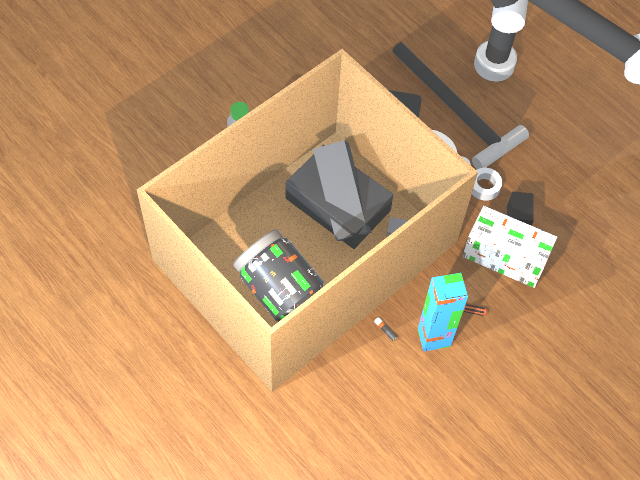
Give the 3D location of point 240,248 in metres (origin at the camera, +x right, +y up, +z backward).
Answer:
(-0.130, -0.014, -1.759)

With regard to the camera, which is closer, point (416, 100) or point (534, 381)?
point (534, 381)

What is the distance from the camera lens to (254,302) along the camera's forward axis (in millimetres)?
1713

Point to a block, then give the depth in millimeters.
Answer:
(521, 207), 1762 millimeters

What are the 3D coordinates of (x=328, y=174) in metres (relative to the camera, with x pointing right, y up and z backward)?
(0.014, 0.106, -1.744)

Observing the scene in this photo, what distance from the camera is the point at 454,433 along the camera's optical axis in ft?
5.323

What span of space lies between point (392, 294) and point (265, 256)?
0.323m

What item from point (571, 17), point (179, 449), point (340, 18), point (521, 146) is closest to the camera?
point (179, 449)

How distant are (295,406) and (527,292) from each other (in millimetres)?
422

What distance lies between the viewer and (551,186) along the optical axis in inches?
72.37

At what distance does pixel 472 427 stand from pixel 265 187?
1.731ft

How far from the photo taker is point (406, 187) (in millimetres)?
1786

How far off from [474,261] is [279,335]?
0.429 meters

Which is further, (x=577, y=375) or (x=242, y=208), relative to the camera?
(x=242, y=208)

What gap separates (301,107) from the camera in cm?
171.7

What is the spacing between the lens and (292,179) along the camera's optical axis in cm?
176.0

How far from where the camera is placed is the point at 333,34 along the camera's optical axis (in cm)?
198.1

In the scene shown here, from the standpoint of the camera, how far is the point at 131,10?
6.540 feet
